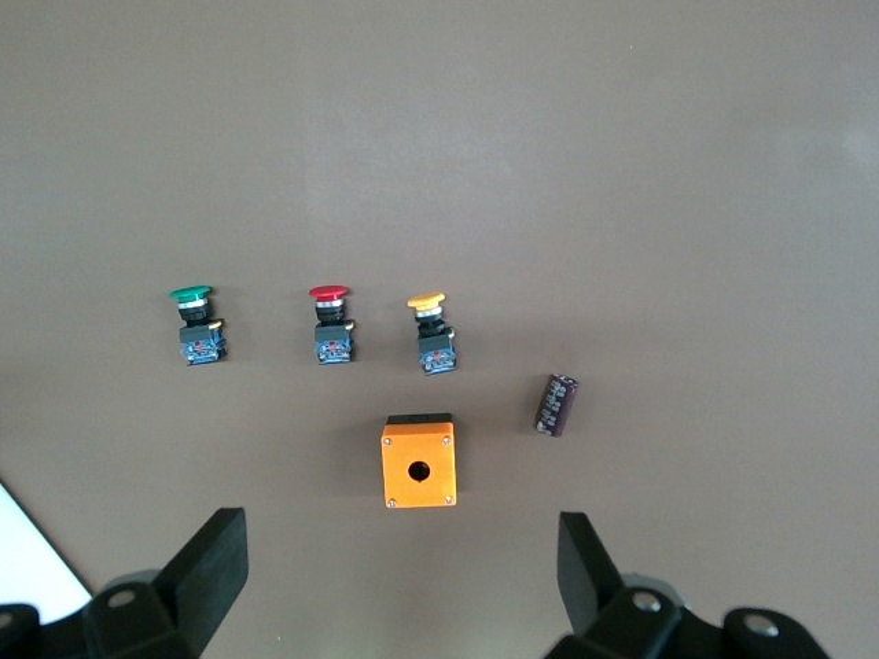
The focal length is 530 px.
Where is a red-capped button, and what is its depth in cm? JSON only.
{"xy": [324, 294], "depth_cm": 53.6}
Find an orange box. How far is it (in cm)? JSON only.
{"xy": [416, 440], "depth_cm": 52.5}
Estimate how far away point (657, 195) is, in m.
0.539
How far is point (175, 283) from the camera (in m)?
0.559
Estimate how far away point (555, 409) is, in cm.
55.8
